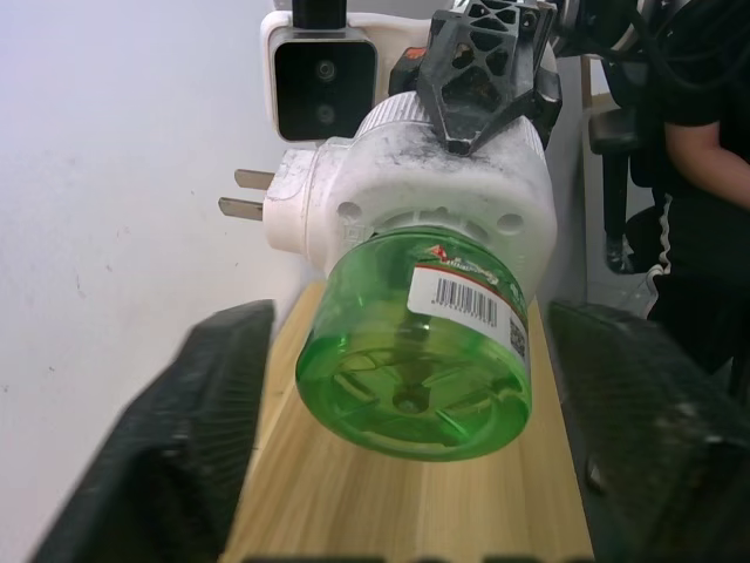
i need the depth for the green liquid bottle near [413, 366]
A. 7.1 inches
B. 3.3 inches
B
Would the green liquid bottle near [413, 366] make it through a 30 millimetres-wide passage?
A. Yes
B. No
B
